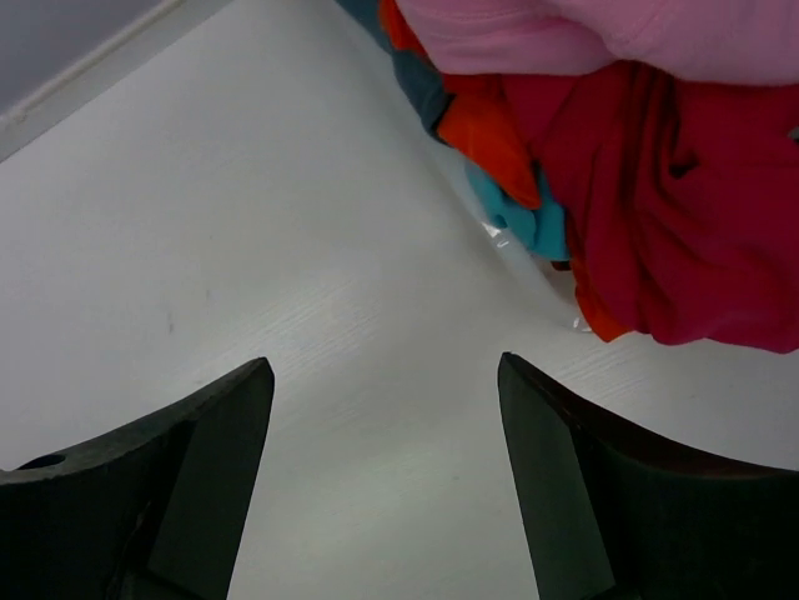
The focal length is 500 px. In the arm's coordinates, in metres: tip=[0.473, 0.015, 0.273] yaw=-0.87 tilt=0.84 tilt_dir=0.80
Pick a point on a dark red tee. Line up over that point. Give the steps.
Dark red tee: at (699, 188)
Going straight down, the gripper lands at: (430, 317)
Gap right in the image ≈ 0.118 m
Gap up in the image ≈ 0.063 m
Image right, in the arm's axes = (cos(yaw), sin(yaw)) = (cos(-0.87), sin(-0.87)) = (0.645, -0.764)
Image up, in the arm's axes = (-sin(yaw), cos(yaw)) = (0.764, 0.645)
Move = gap right × image right + gap up × image up = 0.118 × (0.645, -0.764) + 0.063 × (0.764, 0.645) = (0.124, -0.050) m
New position = tip + move = (0.473, 0.015) + (0.124, -0.050) = (0.597, -0.035) m
Length of the move = √(0.124² + (-0.050)²) = 0.134 m
Lined up before moving (within 0.02 m)? 0.134 ≥ 0.02, so no
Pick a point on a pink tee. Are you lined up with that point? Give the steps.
Pink tee: at (601, 31)
Going straight down, the gripper lands at: (430, 317)
Gap right in the image ≈ 0.068 m
Gap up in the image ≈ 0.104 m
Image right, in the arm's axes = (cos(yaw), sin(yaw)) = (cos(-0.87), sin(-0.87)) = (0.645, -0.764)
Image up, in the arm's axes = (-sin(yaw), cos(yaw)) = (0.764, 0.645)
Move = gap right × image right + gap up × image up = 0.068 × (0.645, -0.764) + 0.104 × (0.764, 0.645) = (0.123, 0.015) m
New position = tip + move = (0.473, 0.015) + (0.123, 0.015) = (0.596, 0.030) m
Length of the move = √(0.123² + 0.015²) = 0.124 m
Lined up (within 0.02 m)? 0.124 ≥ 0.02, so no
